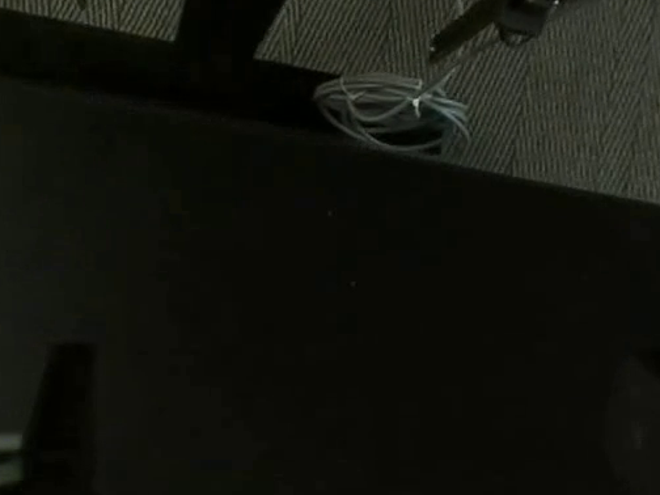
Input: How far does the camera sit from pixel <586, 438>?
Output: roughly 20 in
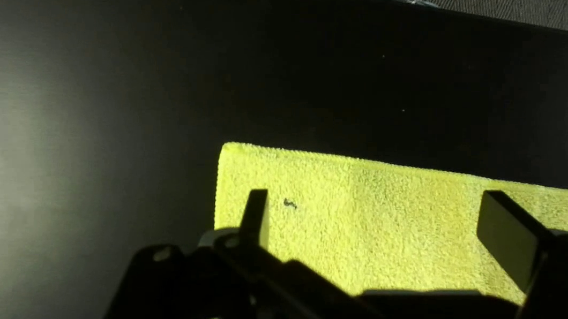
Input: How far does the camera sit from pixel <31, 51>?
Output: roughly 9 in
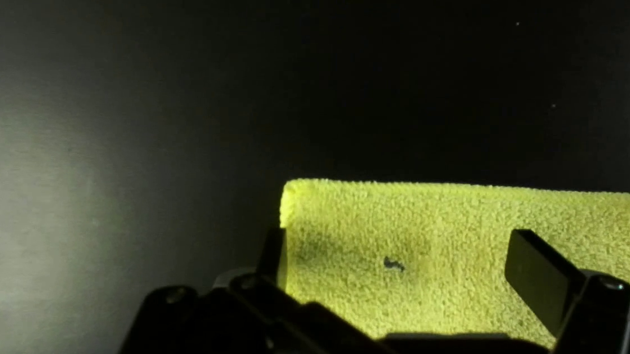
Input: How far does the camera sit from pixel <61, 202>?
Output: roughly 6 in
